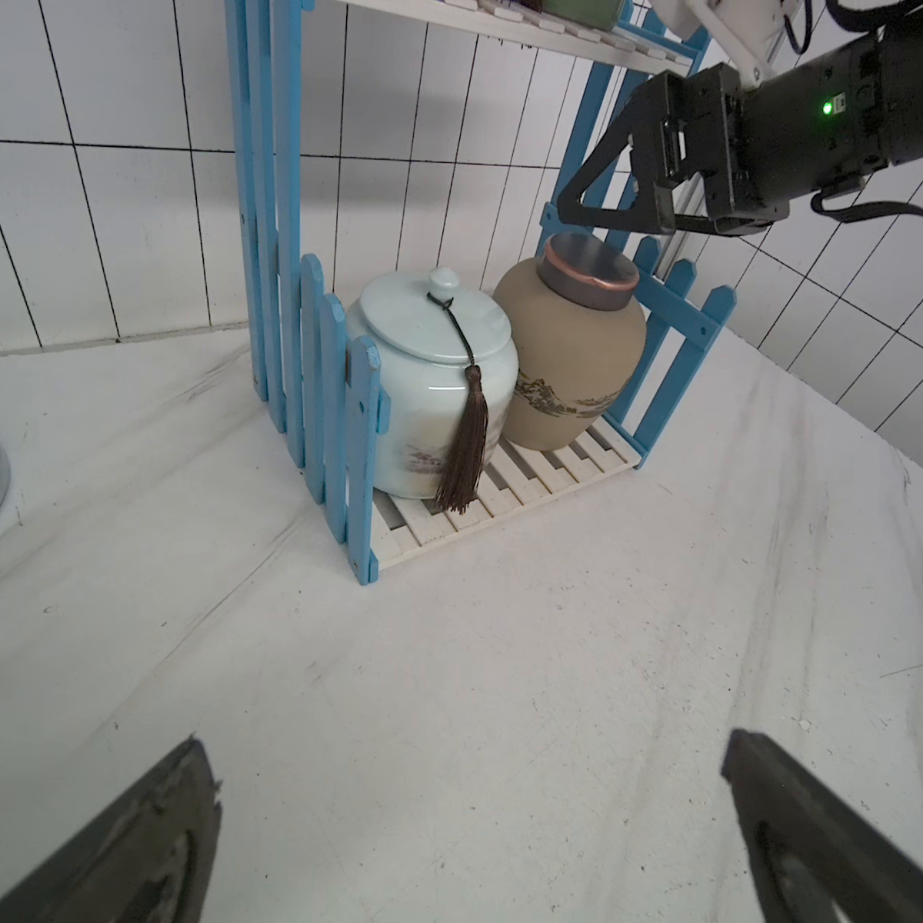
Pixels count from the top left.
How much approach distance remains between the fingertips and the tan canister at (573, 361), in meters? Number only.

0.287

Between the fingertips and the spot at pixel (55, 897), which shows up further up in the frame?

the fingertips

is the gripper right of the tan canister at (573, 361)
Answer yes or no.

no

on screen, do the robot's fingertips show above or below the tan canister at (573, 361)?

below

